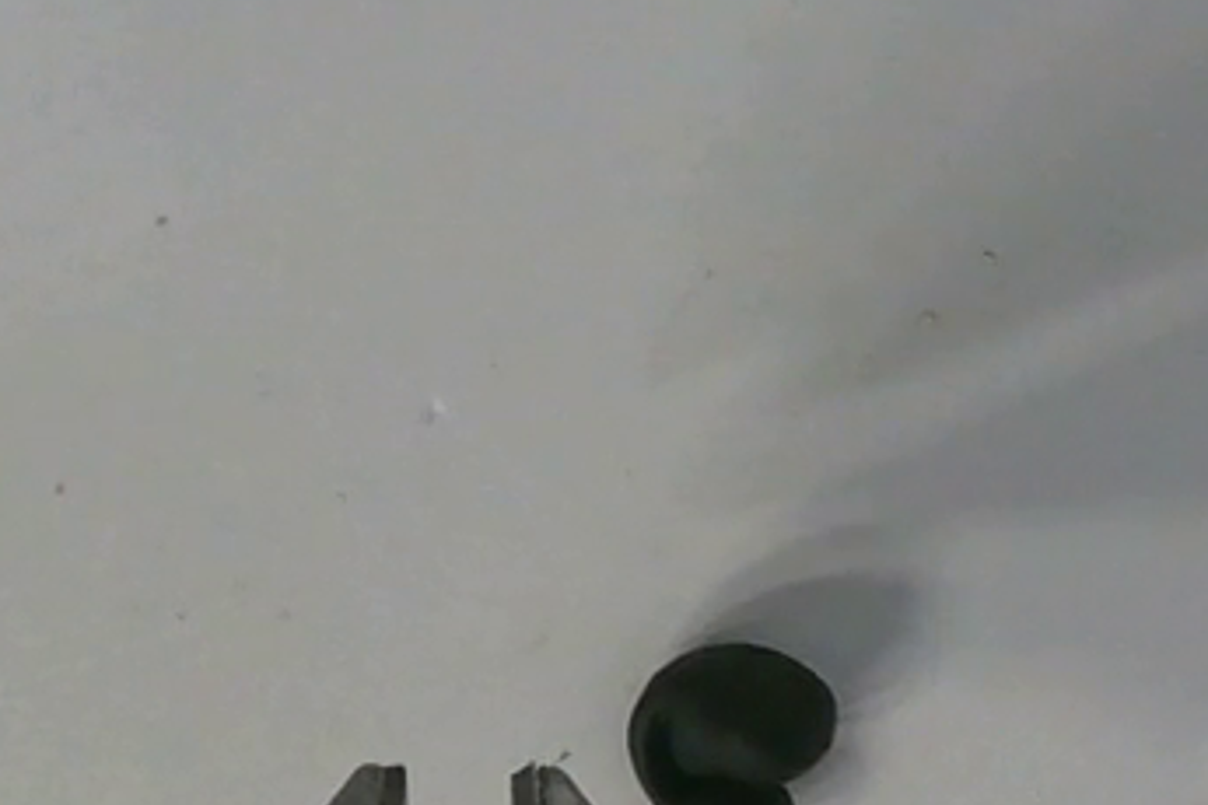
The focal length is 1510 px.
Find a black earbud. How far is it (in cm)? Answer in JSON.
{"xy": [733, 719], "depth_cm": 17.2}
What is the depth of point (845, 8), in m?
0.14
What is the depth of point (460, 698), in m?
0.18
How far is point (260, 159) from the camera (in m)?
0.16
